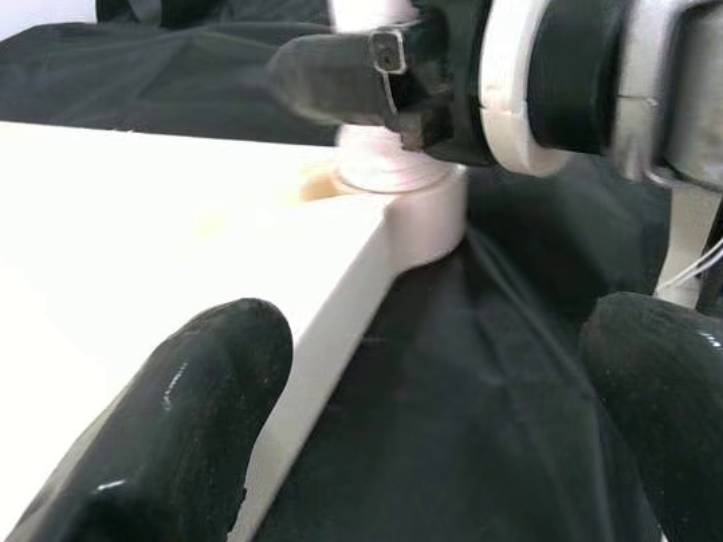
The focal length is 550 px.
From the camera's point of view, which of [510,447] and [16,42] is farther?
[16,42]

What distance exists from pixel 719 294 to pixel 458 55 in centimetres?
88.5

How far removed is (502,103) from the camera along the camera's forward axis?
148 mm

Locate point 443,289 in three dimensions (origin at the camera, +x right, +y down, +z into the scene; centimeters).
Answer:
(3.6, 0.8, 23.9)

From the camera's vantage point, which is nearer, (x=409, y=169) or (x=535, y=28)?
(x=535, y=28)

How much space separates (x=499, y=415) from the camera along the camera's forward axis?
0.188 metres

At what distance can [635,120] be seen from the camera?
5.27 inches

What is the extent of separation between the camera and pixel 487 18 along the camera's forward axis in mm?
140

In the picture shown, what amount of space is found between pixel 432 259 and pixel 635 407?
159 mm

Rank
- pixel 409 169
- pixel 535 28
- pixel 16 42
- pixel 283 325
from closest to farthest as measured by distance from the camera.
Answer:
pixel 283 325 < pixel 535 28 < pixel 409 169 < pixel 16 42

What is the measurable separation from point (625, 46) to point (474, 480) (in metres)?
0.132

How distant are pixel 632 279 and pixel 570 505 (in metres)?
0.102

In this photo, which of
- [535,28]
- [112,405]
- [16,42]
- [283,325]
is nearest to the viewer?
[112,405]

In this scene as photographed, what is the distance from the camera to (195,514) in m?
0.064

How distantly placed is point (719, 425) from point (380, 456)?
13.1 centimetres

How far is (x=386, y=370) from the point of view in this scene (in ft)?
0.680

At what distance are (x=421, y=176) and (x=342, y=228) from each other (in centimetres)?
3.8

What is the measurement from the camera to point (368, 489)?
17.2 centimetres

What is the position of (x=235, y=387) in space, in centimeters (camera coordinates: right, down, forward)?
(-1.7, 1.6, 7.5)

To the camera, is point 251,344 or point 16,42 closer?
point 251,344

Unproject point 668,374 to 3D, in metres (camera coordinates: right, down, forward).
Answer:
(0.042, 0.014, 0.073)

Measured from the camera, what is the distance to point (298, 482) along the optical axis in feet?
0.574

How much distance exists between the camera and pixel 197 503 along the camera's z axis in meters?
0.065
